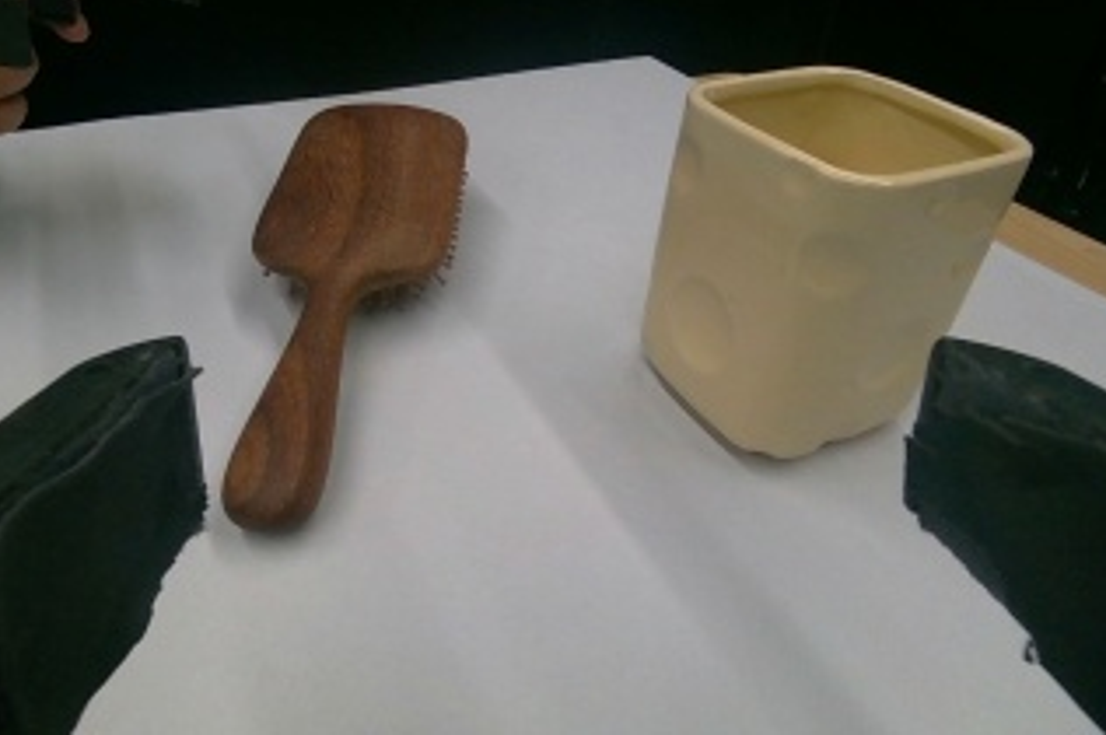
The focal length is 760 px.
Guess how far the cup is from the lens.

Roughly 212 mm from the viewpoint.

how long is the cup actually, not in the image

It measures roughly 137 mm.

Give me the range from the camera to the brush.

Maybe 306 mm.

